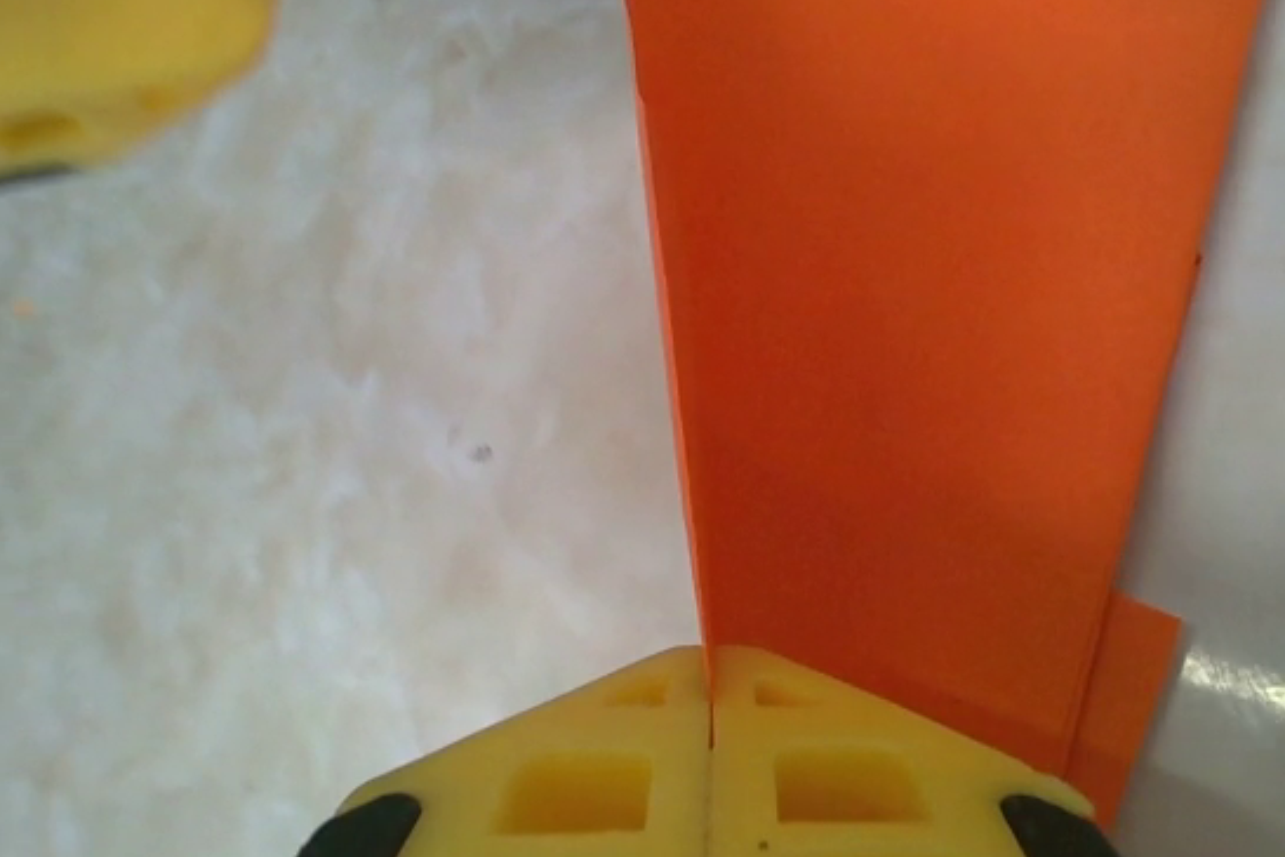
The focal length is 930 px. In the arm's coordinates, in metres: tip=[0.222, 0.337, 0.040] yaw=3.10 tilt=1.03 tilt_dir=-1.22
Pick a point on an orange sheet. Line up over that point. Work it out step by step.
Orange sheet: pixel (942, 69)
Where the gripper would land: (851, 714)
Offset right in the image ≈ 0.026 m
Offset up in the image ≈ 0.087 m
Image right, in the arm's axes = (cos(yaw), sin(yaw)) = (cos(3.10), sin(3.10)) = (-0.999, 0.042)
Image up, in the arm's axes = (-sin(yaw), cos(yaw)) = (-0.042, -0.999)
Move = offset right * image right + offset up * image up = 0.026 * (-0.999, 0.042) + 0.087 * (-0.042, -0.999) = (-0.030, -0.086) m
New position = tip + move = (0.222, 0.337) + (-0.030, -0.086) = (0.192, 0.251) m
Distance to move = sqrt((-0.030)^2 + (-0.086)^2) = 0.091 m
Lined up before moving (within 0.02 m)? 0.091 >= 0.02, so no
